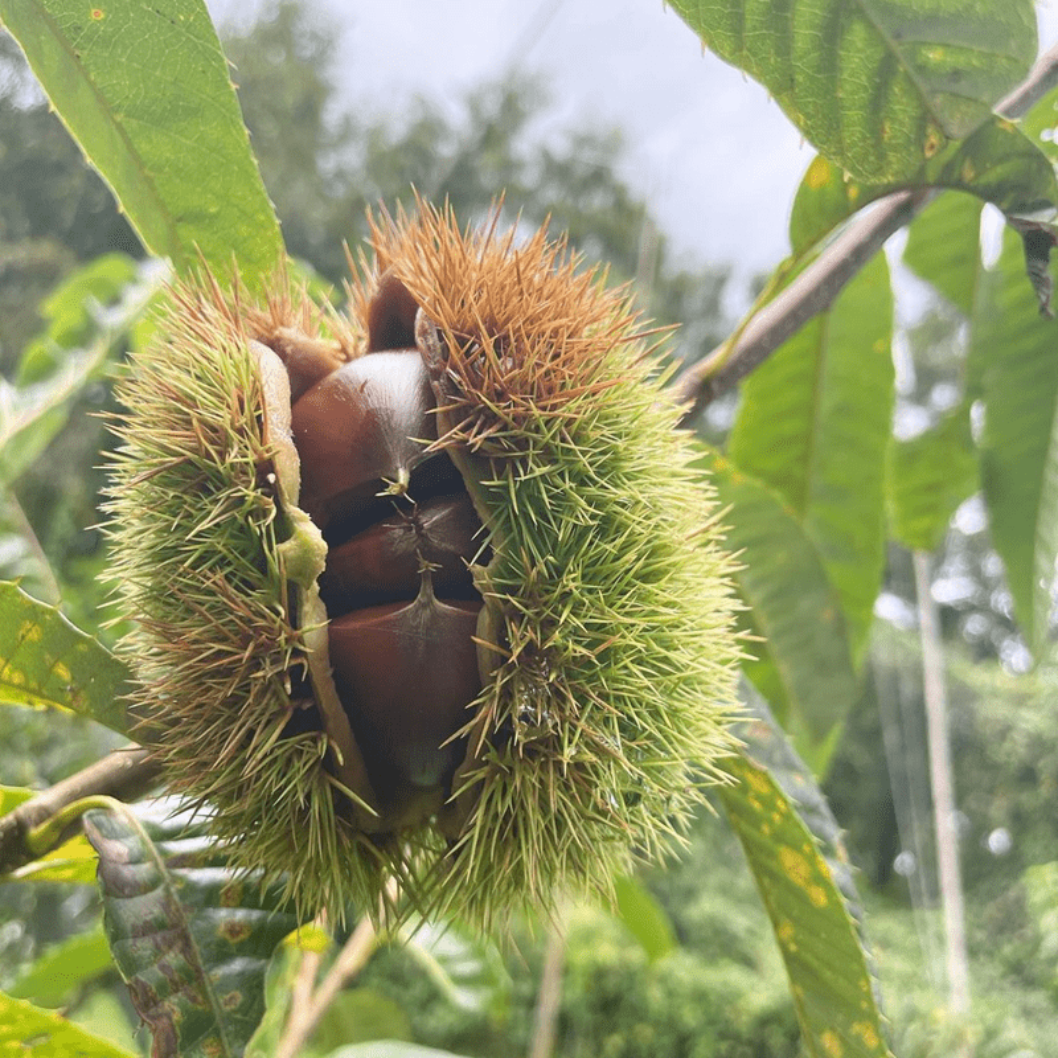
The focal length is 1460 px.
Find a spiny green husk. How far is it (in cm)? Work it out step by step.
Location: (545, 585)
Edge pixels: (281, 294), (609, 886)
Size in the image = sqrt((609 - 281)^2 + (886 - 294)^2) = 677 px
Physical size: about 8.8 cm
Depth = focal length * physical size / size in the image = 1460 * 8.8 / 677 = 19.0 cm
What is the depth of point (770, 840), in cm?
22.5
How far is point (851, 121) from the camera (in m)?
0.20
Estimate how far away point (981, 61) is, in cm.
20.3
